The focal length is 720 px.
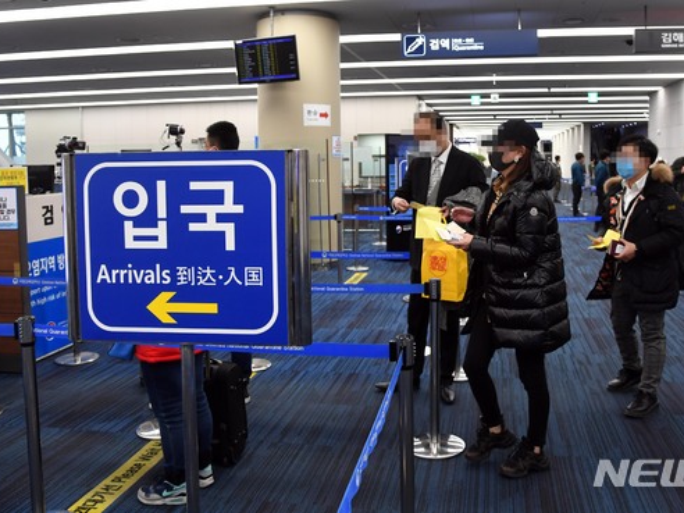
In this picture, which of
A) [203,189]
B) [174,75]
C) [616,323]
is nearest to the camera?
[203,189]

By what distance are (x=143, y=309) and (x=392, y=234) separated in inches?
330

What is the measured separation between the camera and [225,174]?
1.53m

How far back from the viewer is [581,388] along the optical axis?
445cm

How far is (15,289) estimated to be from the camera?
5006mm

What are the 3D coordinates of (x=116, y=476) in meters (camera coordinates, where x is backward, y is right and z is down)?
(-3.31, -1.03, 1.00)

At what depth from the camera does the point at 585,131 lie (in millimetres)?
36928

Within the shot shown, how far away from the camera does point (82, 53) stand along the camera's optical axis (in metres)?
13.5

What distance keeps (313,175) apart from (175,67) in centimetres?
698

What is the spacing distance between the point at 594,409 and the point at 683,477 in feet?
3.02

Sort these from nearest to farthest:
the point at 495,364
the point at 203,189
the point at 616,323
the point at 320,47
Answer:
the point at 203,189 → the point at 616,323 → the point at 495,364 → the point at 320,47

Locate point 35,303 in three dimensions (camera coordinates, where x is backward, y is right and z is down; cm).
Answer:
(-524, -221, 34)

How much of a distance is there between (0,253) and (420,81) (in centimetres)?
1407

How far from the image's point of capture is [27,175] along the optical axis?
6672mm

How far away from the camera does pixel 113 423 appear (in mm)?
4002

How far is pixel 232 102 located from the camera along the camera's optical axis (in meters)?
23.5

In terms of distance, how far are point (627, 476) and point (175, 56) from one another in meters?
12.5

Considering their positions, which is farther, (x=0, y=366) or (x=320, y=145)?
(x=320, y=145)

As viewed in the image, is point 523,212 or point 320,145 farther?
point 320,145

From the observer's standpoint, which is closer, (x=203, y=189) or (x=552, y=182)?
(x=203, y=189)

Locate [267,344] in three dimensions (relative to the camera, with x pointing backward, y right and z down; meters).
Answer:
(-1.54, -0.16, 0.19)

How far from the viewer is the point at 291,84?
9501 mm

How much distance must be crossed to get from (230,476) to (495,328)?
1.36 m
